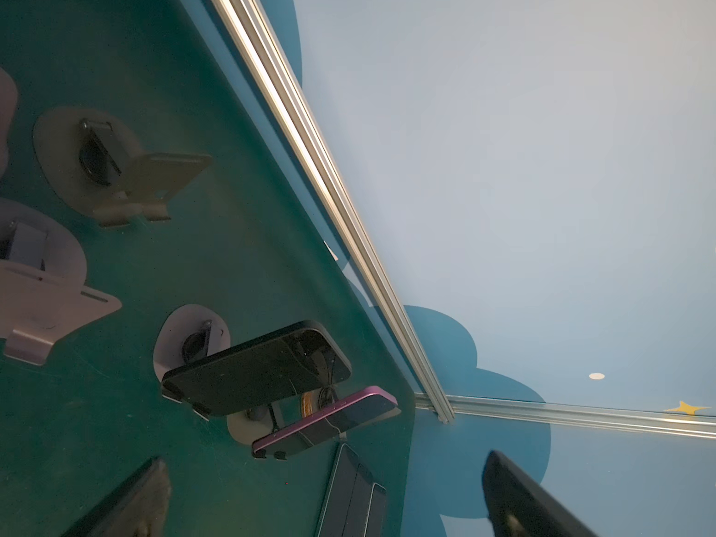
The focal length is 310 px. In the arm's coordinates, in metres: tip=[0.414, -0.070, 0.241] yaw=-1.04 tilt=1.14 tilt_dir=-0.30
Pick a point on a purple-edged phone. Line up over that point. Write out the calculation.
Purple-edged phone: pixel (367, 404)
Spot straight below the gripper: (36, 408)
Gap right in the image ≈ 0.194 m
Gap up in the image ≈ -0.012 m
Image right, in the arm's axes = (cos(yaw), sin(yaw)) = (cos(-1.04), sin(-1.04)) = (0.506, -0.862)
Image up, in the arm's axes = (-sin(yaw), cos(yaw)) = (0.862, 0.506)
Move = gap right * image right + gap up * image up = 0.194 * (0.506, -0.862) + (-0.012) * (0.862, 0.506) = (0.088, -0.173) m
New position = tip + move = (0.414, -0.070) + (0.088, -0.173) = (0.502, -0.243) m
Length of the move = sqrt(0.088^2 + (-0.173)^2) = 0.194 m
Lined up before the move (within 0.02 m)? 0.194 >= 0.02, so no
